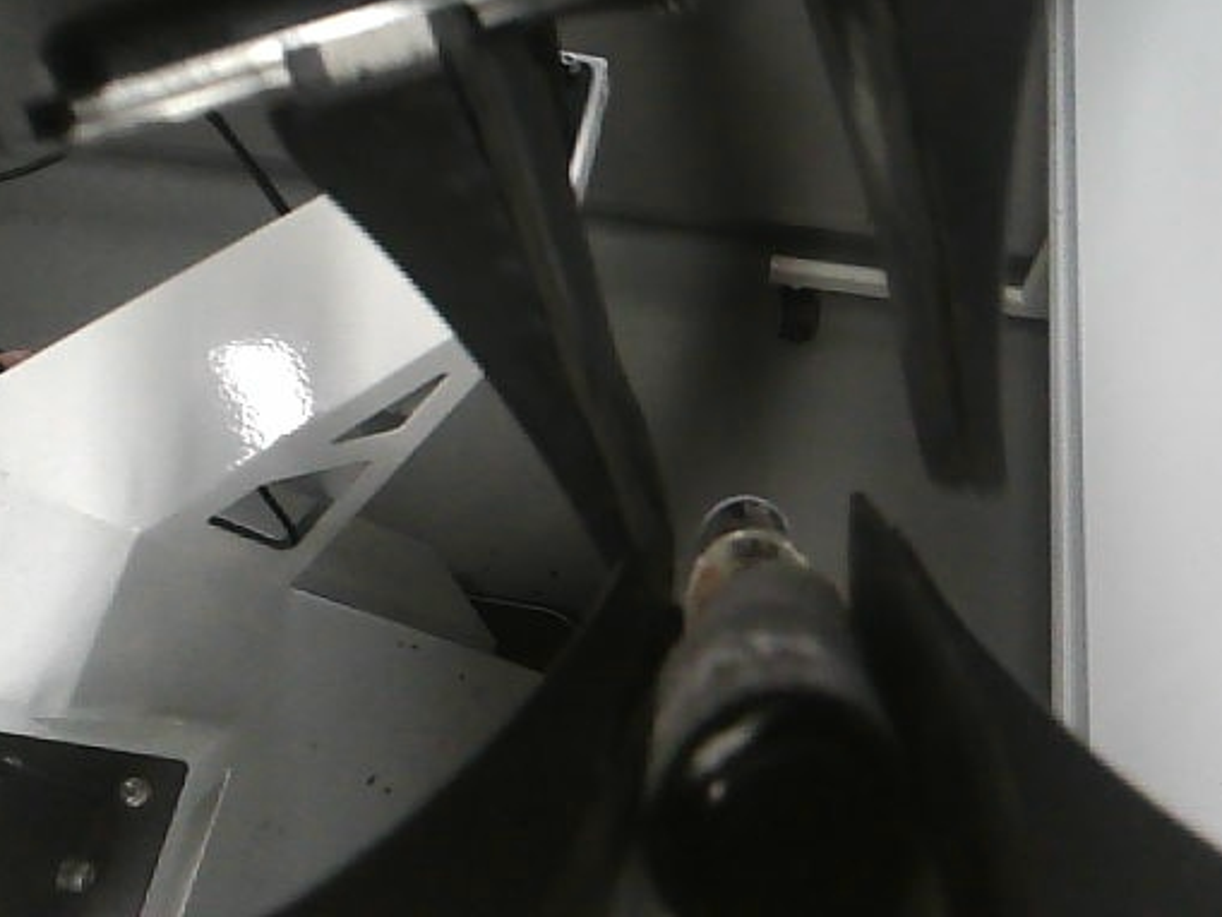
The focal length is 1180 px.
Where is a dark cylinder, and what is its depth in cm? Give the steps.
Position in the image: (755, 690)
Opposite edges: (654, 708), (884, 708)
Size in pixels = 884 - 654 = 230 px
True size ~ 1.6 cm
Distance from the camera = focal length * true size / size in pixels = 1180 * 1.6 / 230 = 8.2 cm
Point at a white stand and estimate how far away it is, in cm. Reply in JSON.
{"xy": [255, 414], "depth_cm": 48.0}
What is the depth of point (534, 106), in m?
0.14
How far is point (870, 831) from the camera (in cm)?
6.9
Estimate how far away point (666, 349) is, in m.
1.30
